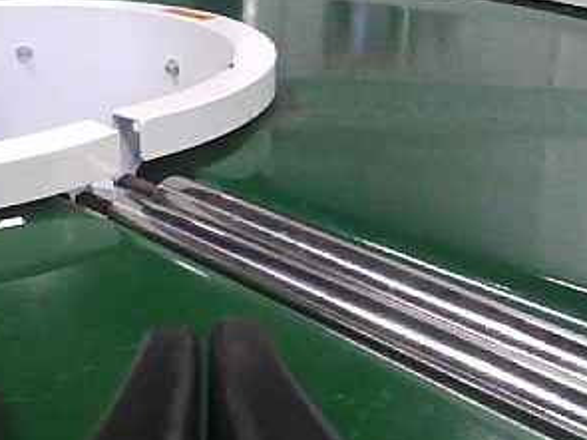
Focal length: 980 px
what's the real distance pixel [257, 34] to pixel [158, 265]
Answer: 17.4 inches.
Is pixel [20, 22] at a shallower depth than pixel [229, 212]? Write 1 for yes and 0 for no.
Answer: 0
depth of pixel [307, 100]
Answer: 35.7 inches.
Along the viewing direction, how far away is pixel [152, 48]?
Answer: 42.6 inches.
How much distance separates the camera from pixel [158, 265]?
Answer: 22.8 inches.
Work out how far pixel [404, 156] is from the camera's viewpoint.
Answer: 30.2 inches.
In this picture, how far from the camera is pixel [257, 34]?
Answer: 38.0 inches.
